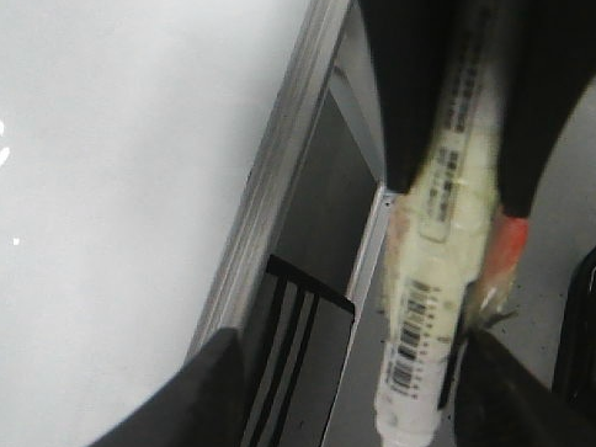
Operator: fingertip offset to the whiteboard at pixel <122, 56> in gripper frame? A rough figure will do.
Robot: 85 millimeters to the left, 42 millimeters up and 140 millimeters forward in the hand's frame.
Operator: what's the side-to-side gap from the fingers to the barcode-like label at pixel <420, 299>
A rough figure will do.
Robot: That's 14 millimeters to the right.
Operator: In its own camera frame, must the tool tip rise or drop to point straight at the barcode-like label at pixel <420, 299>?
Robot: Head up to aim at the barcode-like label at pixel <420, 299>.
Operator: Along the tool's pointing axis, how far past the tip is the barcode-like label at pixel <420, 299>? A rough figure will do.
Robot: 5 millimeters ahead.
